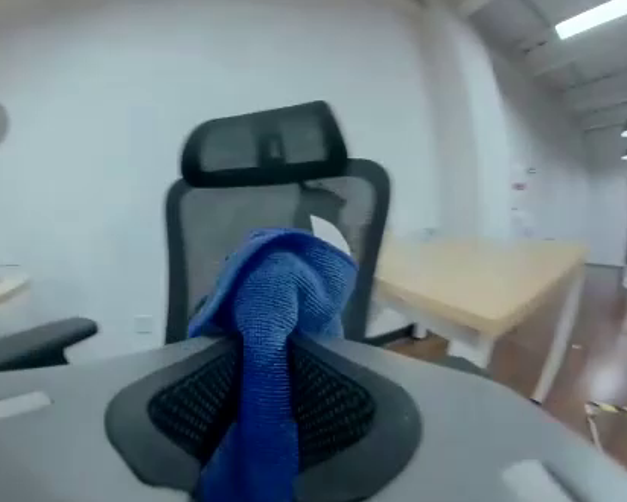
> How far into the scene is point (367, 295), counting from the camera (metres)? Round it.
Approx. 0.41 m
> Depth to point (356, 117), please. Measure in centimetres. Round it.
Approx. 111 cm
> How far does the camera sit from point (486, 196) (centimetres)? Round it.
Approx. 126 cm
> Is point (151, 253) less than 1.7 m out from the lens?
Yep
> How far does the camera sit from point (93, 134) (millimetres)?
Approx. 646 mm
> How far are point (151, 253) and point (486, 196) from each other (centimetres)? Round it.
Approx. 183 cm
